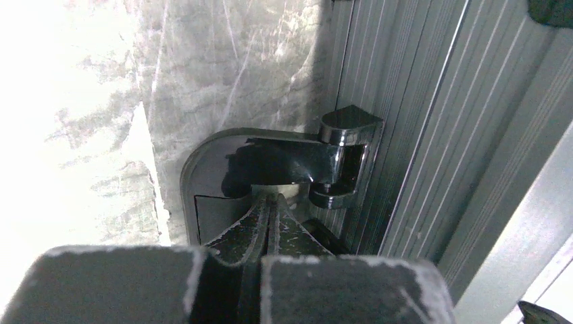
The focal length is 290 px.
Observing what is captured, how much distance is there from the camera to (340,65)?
0.362 ft

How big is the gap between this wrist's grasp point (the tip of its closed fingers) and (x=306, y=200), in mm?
23

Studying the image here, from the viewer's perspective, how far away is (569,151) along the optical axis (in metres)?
0.061

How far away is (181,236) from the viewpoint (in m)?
0.134

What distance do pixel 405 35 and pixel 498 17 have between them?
25mm

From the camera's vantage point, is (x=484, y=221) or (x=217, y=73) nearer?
(x=484, y=221)

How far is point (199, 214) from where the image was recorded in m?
0.114

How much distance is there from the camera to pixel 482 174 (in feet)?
0.245

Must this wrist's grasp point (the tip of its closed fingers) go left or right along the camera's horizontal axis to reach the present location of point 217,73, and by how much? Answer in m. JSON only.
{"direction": "left", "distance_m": 0.019}

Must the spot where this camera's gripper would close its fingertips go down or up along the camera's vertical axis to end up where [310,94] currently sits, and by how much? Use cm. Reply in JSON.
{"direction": "up", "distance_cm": 4.9}

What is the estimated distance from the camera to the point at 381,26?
9.3 cm

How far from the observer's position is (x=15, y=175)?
0.288 ft

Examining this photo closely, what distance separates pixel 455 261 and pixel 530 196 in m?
0.030

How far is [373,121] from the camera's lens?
98 millimetres

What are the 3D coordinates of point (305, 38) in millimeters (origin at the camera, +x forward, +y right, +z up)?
(119, 8, 52)

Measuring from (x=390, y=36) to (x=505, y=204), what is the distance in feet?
0.190

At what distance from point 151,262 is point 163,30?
0.267 feet

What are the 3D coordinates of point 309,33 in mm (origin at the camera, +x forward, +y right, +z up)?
(119, 10, 53)

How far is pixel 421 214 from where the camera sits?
0.305ft

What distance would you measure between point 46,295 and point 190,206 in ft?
0.271

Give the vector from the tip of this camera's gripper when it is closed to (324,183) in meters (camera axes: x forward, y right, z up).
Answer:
(-0.042, 0.020, 0.010)

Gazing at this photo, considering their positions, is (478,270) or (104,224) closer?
(478,270)

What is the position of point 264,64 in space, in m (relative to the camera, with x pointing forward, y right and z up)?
(0.115, -0.008, 0.039)

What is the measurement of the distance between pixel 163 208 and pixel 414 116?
0.102 metres

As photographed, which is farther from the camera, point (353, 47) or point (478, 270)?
point (353, 47)
